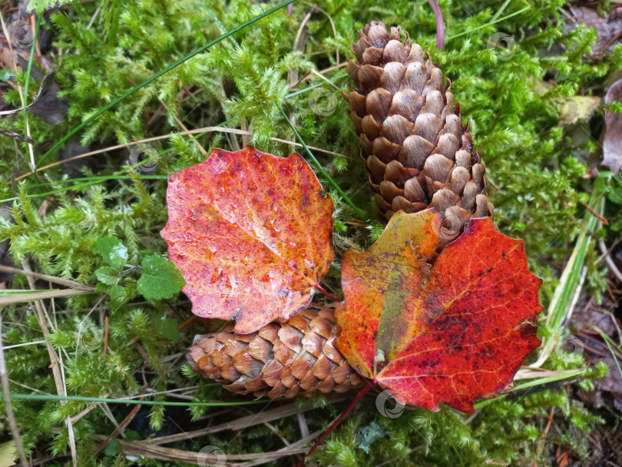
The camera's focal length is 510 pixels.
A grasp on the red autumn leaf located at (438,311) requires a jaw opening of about 0.059 metres.
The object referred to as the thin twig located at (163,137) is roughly 0.122 metres long.
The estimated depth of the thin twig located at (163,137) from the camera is 0.190 metres.
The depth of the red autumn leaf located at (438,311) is 0.156 metres.
